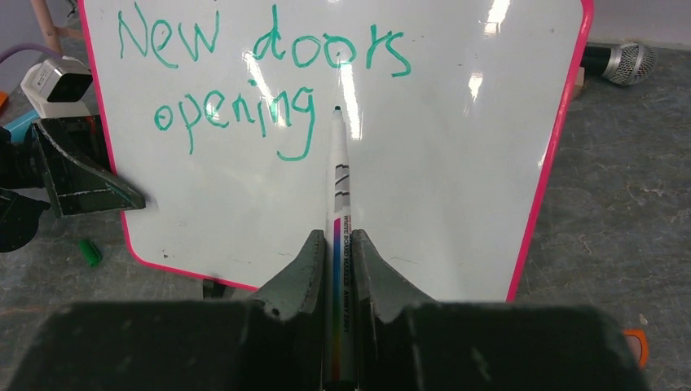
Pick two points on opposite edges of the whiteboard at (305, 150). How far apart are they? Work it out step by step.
Physical span ≈ 41.8 cm
Endpoints: (110, 150), (554, 150)
Apparent span = 554 - 110 = 444 px
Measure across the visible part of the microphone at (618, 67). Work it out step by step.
Physical span ≈ 4.7 cm
Endpoints: (618, 45), (618, 84)
Apparent span = 84 - 45 = 39 px
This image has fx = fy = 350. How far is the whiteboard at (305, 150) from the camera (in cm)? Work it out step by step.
Distance = focal length * physical span / apparent span = 350 * 41.8 / 444 = 33.0 cm
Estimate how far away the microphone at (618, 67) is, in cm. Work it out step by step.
Distance = focal length * physical span / apparent span = 350 * 4.7 / 39 = 42.2 cm
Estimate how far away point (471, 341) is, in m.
0.03
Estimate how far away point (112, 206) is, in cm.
36.7
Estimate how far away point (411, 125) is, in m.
0.28
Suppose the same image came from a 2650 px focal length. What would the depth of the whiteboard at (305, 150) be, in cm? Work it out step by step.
Distance = focal length * physical span / apparent span = 2650 * 41.8 / 444 = 249.5 cm
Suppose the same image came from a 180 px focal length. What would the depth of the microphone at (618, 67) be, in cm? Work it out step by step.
Distance = focal length * physical span / apparent span = 180 * 4.7 / 39 = 21.7 cm
